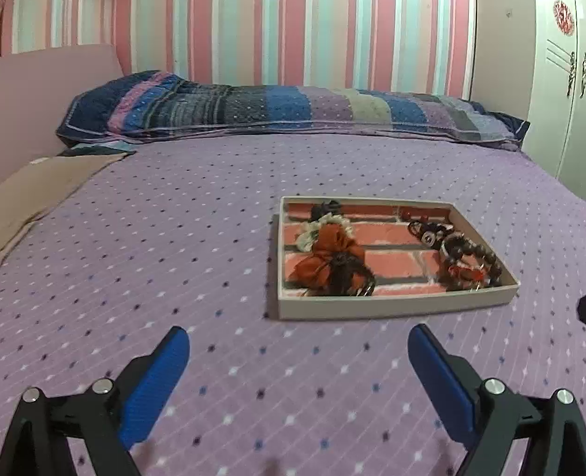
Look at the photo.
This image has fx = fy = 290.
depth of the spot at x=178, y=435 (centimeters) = 19
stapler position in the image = not in view
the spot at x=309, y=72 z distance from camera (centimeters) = 147
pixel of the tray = x=389, y=305
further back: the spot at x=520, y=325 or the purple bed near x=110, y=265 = purple bed near x=110, y=265
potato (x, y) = can't see any potato
